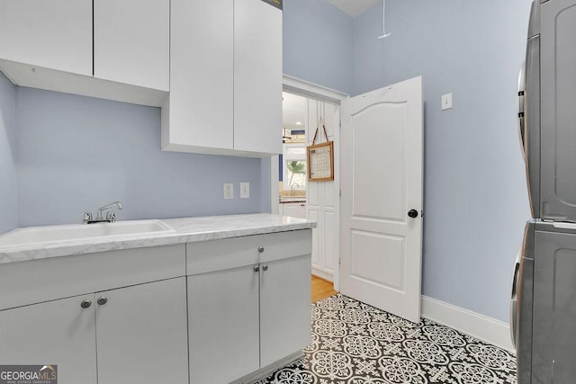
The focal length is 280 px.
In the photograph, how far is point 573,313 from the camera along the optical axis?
0.83m

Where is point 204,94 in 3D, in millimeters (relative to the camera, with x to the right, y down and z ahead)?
(-502, -586, 1659)

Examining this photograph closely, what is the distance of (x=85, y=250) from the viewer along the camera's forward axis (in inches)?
41.2

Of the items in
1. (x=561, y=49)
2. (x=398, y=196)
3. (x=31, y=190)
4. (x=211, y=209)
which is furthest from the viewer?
(x=398, y=196)

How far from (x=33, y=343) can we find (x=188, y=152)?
49.4 inches

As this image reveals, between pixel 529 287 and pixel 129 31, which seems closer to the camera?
pixel 529 287

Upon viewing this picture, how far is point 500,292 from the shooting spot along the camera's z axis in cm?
198

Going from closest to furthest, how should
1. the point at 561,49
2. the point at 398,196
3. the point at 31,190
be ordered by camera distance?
1. the point at 561,49
2. the point at 31,190
3. the point at 398,196

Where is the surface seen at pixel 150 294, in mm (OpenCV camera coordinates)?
(-606, 453, 1215)

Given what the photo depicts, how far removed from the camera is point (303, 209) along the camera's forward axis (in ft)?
15.1

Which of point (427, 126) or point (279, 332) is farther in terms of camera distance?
point (427, 126)

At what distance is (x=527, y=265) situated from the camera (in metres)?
0.92

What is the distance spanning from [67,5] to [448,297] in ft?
10.1

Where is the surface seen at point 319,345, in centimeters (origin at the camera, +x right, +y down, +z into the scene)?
(22, 109, 196)

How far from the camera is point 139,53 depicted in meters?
1.44

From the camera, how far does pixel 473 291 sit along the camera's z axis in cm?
213

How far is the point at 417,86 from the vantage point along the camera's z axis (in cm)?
226

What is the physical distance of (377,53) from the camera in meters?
2.78

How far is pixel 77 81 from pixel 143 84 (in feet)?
0.98

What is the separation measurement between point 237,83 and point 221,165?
0.62 meters

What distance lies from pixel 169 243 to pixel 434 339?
2.00m

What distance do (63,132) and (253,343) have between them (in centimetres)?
156

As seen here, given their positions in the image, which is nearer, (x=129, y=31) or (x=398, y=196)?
(x=129, y=31)
